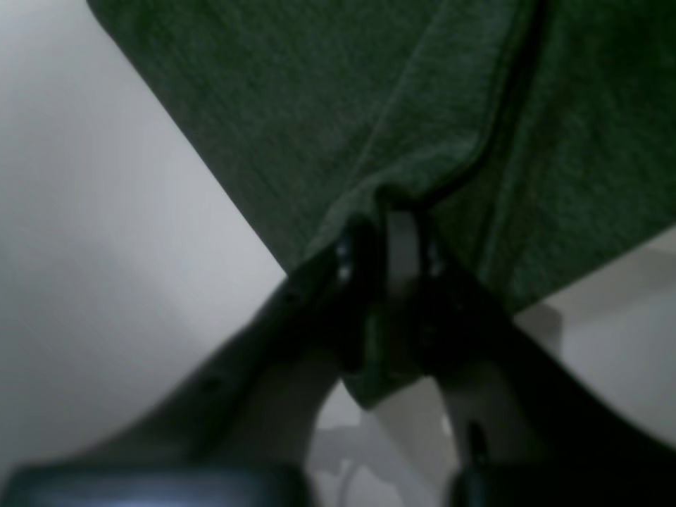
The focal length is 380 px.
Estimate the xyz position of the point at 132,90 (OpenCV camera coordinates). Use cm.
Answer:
(-8.5, -6.8, 17.2)

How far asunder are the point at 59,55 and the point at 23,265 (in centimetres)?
11.8

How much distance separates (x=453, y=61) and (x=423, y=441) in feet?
0.433

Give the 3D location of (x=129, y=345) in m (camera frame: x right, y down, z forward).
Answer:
(-0.103, 0.046, 0.205)

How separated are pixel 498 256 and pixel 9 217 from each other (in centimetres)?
25.8

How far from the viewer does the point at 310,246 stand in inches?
5.79

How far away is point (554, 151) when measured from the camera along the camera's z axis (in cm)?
10.3

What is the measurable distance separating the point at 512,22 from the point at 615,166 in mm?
50

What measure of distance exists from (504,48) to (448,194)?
4.4cm

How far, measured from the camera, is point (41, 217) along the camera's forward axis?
218 mm

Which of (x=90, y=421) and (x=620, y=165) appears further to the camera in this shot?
(x=90, y=421)

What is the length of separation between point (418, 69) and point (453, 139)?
2.4 centimetres

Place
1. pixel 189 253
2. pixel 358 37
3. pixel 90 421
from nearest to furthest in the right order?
pixel 358 37
pixel 189 253
pixel 90 421

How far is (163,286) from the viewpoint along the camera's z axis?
7.29 inches

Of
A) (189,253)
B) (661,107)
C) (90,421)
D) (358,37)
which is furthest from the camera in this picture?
(90,421)

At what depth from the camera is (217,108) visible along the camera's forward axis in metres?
0.155

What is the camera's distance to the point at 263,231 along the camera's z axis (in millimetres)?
155

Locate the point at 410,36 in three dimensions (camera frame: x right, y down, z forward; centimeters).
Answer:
(2.4, -7.1, 12.4)

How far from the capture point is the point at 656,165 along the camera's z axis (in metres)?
0.098

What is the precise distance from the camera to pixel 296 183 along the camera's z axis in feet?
0.479

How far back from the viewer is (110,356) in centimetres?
21.4

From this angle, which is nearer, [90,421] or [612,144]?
[612,144]
